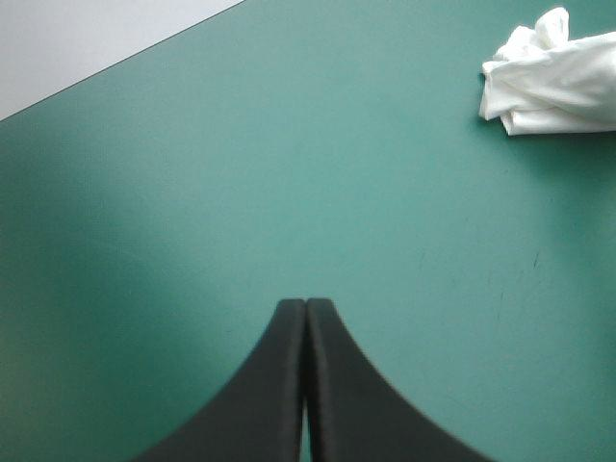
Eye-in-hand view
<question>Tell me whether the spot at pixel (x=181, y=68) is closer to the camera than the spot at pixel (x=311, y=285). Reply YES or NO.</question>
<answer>NO</answer>
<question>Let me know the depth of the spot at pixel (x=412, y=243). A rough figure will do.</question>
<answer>roughly 50 centimeters</answer>
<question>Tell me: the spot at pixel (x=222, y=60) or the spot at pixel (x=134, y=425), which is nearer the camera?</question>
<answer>the spot at pixel (x=134, y=425)</answer>
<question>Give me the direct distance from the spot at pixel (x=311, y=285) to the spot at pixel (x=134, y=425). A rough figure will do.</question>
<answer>roughly 20 centimeters</answer>
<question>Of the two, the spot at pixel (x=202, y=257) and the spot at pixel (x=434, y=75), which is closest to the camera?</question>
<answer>the spot at pixel (x=202, y=257)</answer>
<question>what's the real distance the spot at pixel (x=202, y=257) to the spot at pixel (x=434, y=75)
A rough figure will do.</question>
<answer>roughly 37 centimeters</answer>
